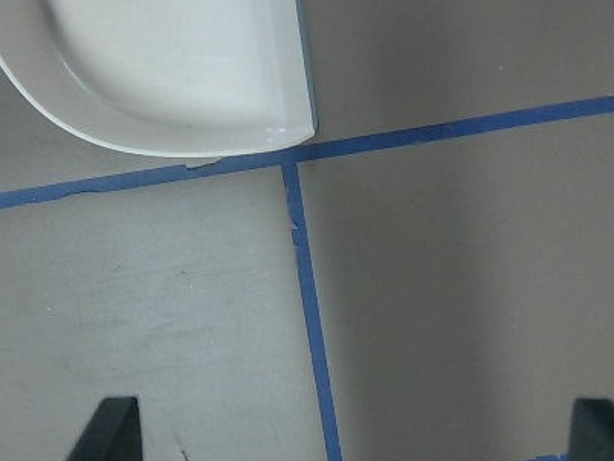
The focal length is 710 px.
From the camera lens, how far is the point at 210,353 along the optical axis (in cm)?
46.4

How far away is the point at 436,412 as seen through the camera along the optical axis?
47.1 centimetres

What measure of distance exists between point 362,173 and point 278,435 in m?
0.19

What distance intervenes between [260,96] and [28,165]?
152 mm

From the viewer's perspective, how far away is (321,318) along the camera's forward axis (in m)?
0.46

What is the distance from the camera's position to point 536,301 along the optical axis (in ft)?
1.50

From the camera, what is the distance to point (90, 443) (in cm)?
12.0

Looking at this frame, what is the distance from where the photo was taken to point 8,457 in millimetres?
465

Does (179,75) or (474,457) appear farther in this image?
(474,457)

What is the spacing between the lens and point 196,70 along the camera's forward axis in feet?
1.45

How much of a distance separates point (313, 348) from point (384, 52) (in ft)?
0.64

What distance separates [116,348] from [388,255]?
0.616 feet

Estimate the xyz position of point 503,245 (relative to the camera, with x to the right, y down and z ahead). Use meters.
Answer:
(0.126, 0.009, 0.454)

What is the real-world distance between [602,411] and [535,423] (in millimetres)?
364

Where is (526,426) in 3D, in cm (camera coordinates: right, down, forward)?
(14.7, 13.2, 47.1)

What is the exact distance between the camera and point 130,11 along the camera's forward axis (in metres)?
0.44

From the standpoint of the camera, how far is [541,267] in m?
0.46

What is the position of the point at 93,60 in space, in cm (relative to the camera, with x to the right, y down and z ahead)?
(-13.2, -10.5, 43.9)

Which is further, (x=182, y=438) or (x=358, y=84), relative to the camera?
(x=182, y=438)

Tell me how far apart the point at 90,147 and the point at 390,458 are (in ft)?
0.94
